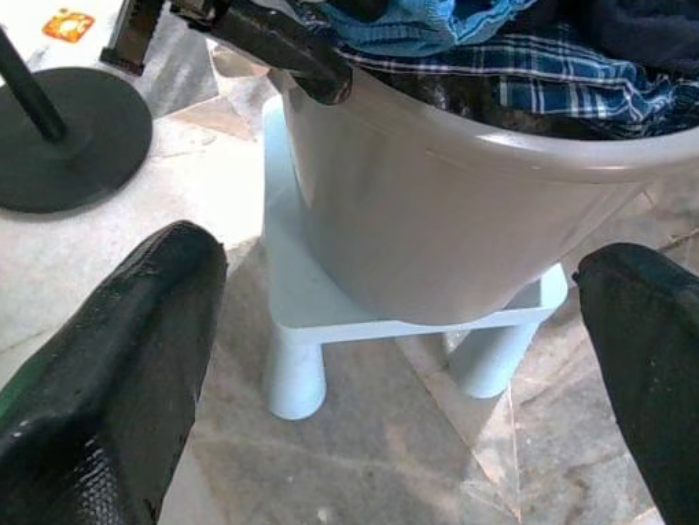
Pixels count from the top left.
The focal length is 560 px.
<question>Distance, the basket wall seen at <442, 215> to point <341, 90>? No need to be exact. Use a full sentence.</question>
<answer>A string stretched from the basket wall seen at <442, 215> to point <341, 90> would measure 98 millimeters.</answer>
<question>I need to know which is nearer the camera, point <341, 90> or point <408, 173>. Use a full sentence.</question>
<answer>Checking point <341, 90> against point <408, 173>, the one with less depth is point <341, 90>.</answer>
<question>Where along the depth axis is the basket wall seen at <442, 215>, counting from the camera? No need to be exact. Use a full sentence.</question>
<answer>The basket wall seen at <442, 215> has a depth from the camera of 296 millimeters.</answer>
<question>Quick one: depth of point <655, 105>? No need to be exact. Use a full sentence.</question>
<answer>By my estimate, point <655, 105> is 248 millimeters from the camera.</answer>
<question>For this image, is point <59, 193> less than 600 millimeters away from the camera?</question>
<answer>nope</answer>
